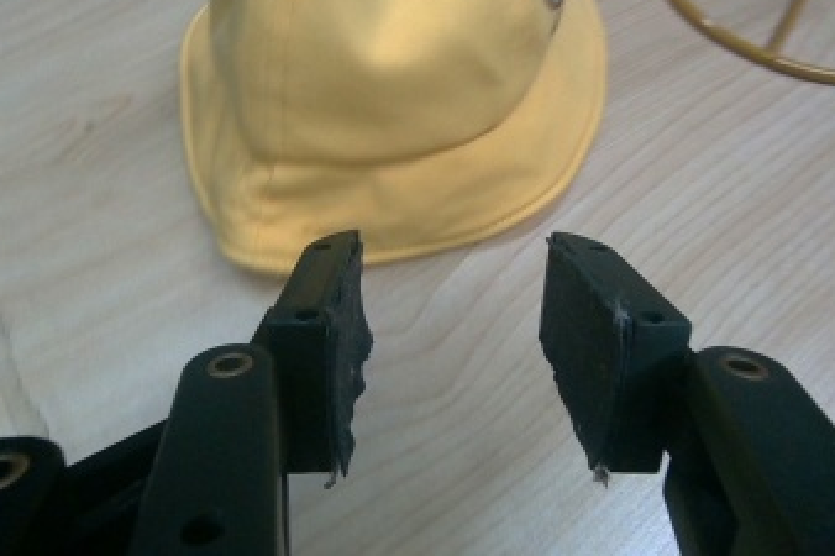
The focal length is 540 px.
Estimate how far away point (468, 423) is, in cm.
17.4
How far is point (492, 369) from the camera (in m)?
0.182
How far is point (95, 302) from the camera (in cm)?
19.6
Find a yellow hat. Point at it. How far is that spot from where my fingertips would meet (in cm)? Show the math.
Where the fingertips would meet: at (451, 295), depth: about 11.4 cm
Yellow hat: at (396, 82), depth: about 15.3 cm
Ahead = object depth - fingertip depth = 15.3 - 11.4 = 3.9 cm
Right of the fingertips: about -1.2 cm
Down from the fingertips: about -5.8 cm
Distance = sqrt(ahead^2 + right^2 + down^2) = sqrt(3.9^2 + (-1.2)^2 + (-5.8)^2) = 7.1 cm
